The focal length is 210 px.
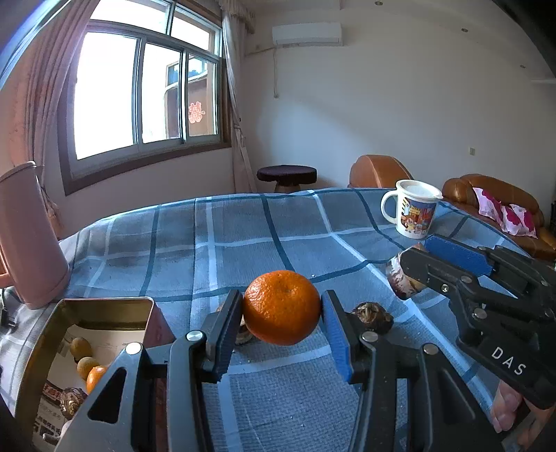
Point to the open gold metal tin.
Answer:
[38, 342]

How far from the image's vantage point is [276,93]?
6.874 feet

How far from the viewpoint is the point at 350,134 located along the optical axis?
7.006 feet

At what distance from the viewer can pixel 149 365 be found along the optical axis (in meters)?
0.061

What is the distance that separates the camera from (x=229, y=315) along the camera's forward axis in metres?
0.095

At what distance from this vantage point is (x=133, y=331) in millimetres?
175

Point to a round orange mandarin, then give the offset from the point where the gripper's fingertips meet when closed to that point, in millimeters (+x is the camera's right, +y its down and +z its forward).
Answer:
(281, 307), offset (1, 0, -24)

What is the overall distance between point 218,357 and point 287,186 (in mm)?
2111

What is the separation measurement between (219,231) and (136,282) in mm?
161

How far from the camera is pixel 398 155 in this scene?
207.7 cm

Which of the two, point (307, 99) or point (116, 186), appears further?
point (307, 99)

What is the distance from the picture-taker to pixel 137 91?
923 millimetres

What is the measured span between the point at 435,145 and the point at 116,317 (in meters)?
2.916

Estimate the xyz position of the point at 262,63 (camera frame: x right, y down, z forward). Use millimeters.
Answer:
(-214, -2128, 1931)

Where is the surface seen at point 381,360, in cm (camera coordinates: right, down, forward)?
(3.6, 4.3, 6.1)

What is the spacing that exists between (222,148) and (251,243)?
6.790 ft

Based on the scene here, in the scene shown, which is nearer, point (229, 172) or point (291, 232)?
point (291, 232)

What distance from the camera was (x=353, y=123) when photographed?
6.774ft

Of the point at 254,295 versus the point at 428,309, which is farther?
the point at 428,309
